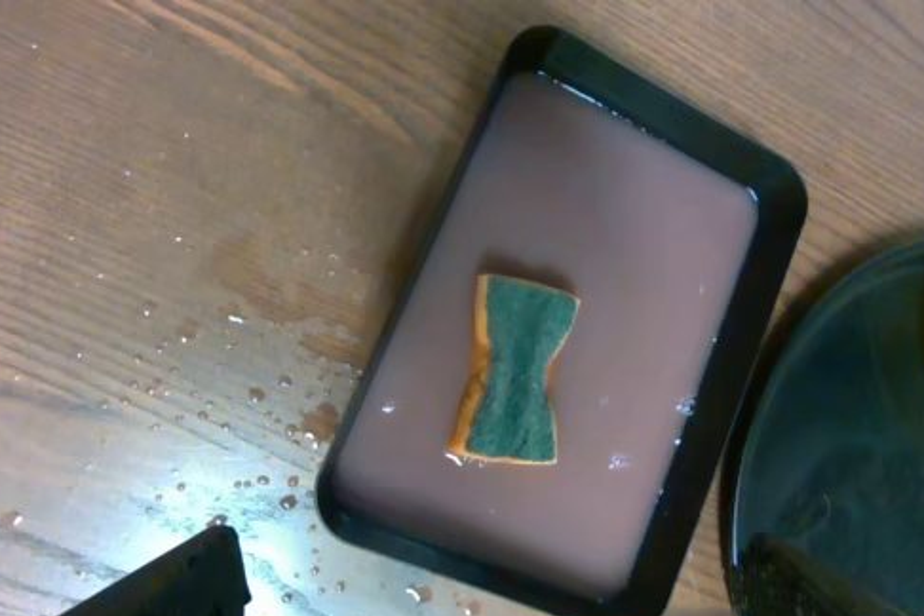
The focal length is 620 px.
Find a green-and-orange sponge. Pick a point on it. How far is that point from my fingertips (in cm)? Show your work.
Where the fingertips would meet: pixel (483, 561), depth ≈ 9.5 cm
Green-and-orange sponge: pixel (516, 371), depth ≈ 31.0 cm
Forward = object depth - fingertip depth = 31.0 - 9.5 = 21.5 cm
Right of the fingertips ≈ 1.4 cm
Down from the fingertips ≈ -1.9 cm
Total distance = √(forward² + right² + down²) = √(21.5² + 1.4² + (-1.9)²) = 21.6 cm
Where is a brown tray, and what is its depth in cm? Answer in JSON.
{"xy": [744, 191], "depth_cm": 37.0}
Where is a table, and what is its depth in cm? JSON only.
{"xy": [109, 229], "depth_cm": 29.2}
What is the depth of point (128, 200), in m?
0.29
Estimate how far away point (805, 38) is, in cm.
38.7
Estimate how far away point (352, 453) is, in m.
0.31
